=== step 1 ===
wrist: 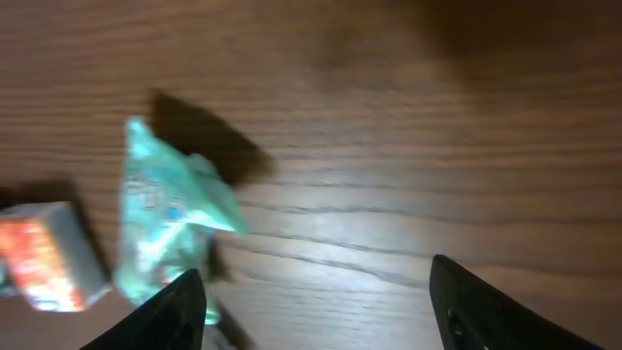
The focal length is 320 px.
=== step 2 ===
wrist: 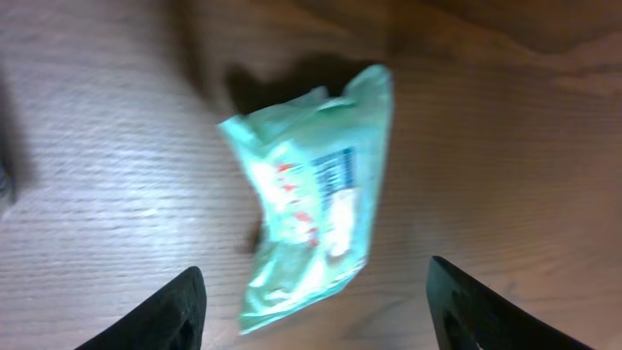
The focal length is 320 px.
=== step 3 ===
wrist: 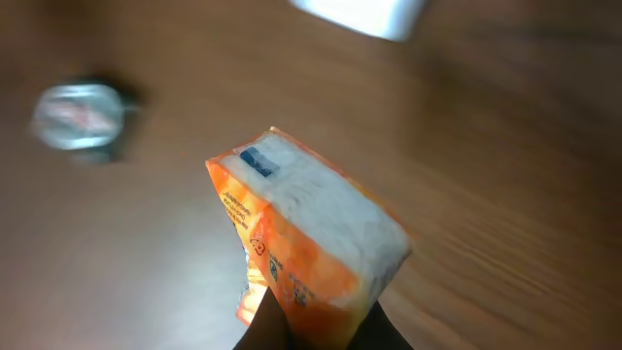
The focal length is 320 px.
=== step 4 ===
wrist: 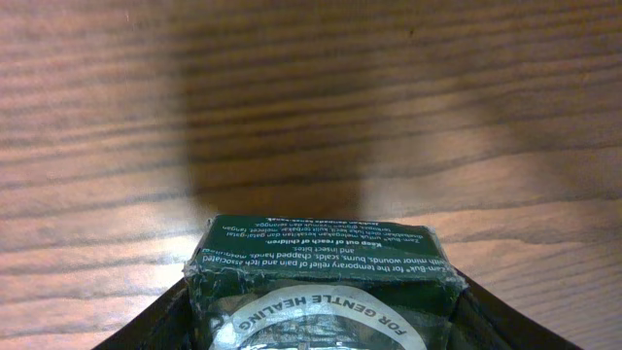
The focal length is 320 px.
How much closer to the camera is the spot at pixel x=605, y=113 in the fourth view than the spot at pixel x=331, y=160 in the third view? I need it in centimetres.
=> 13.0cm.
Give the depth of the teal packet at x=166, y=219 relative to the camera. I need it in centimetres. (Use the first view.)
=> 15.0cm.
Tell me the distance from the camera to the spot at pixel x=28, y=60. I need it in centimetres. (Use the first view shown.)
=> 18.7cm.
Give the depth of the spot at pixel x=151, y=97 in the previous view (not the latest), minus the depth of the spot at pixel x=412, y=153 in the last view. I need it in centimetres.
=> 17.0cm.
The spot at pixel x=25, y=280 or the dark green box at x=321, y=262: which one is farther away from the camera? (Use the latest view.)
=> The spot at pixel x=25, y=280.
